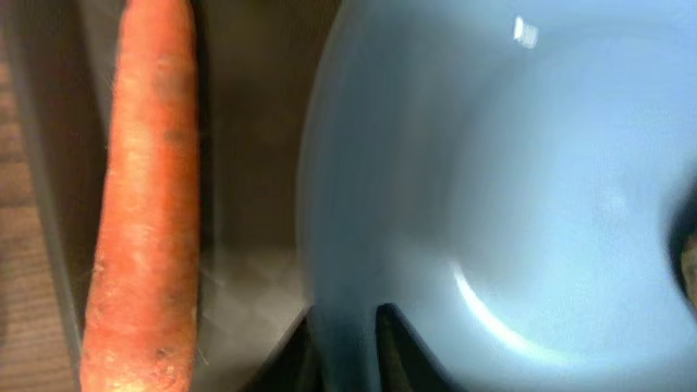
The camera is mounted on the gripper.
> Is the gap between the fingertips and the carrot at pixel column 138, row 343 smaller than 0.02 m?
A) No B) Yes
A)
